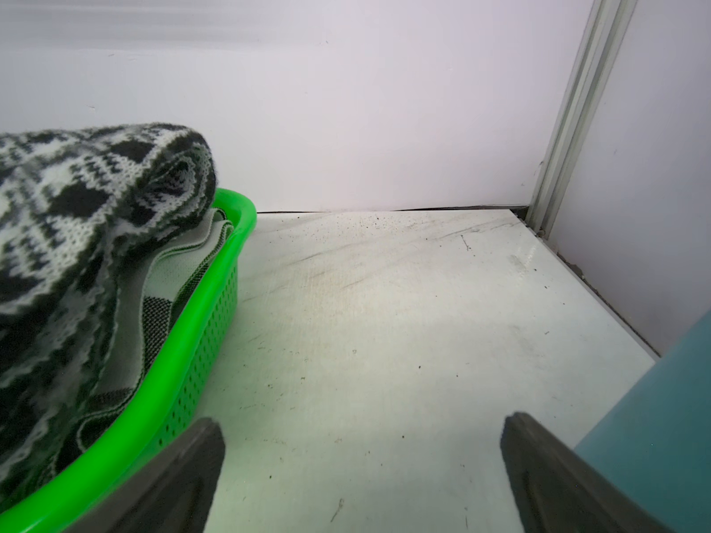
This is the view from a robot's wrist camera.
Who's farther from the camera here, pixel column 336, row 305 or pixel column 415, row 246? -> pixel column 415, row 246
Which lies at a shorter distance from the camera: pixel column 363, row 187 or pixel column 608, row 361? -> pixel column 608, row 361
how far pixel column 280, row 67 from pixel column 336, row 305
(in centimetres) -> 29.2 centimeters
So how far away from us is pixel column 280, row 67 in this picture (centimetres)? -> 37.7 centimeters
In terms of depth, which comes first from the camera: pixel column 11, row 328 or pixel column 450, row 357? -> pixel column 11, row 328
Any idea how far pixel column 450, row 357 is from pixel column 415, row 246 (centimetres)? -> 17.0 centimeters
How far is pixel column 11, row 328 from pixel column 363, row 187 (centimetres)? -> 40.5 centimeters
